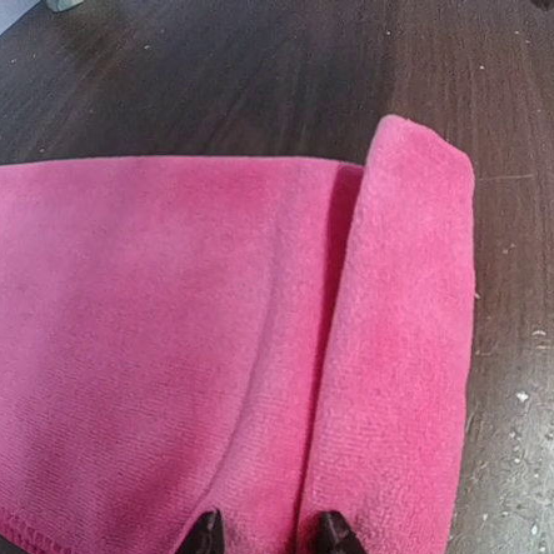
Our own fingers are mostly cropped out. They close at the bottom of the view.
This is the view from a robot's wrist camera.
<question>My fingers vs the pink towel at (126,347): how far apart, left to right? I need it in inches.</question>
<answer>Left 1.8 inches</answer>
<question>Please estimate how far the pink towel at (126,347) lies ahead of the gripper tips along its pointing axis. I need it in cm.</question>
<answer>About 4.9 centimetres</answer>
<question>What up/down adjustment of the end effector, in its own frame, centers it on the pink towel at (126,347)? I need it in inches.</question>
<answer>Up 1.0 inches</answer>
